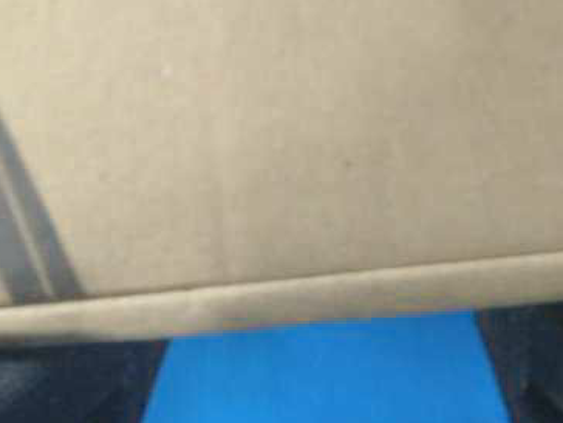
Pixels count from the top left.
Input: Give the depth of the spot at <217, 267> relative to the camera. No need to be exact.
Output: Around 9cm.
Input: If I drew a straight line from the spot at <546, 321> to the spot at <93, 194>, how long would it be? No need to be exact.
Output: Around 6cm.
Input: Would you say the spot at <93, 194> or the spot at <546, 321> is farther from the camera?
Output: The spot at <546, 321>.
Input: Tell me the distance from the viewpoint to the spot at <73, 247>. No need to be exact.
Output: Around 9cm.
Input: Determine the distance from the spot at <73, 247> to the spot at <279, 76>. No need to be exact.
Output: Around 2cm.
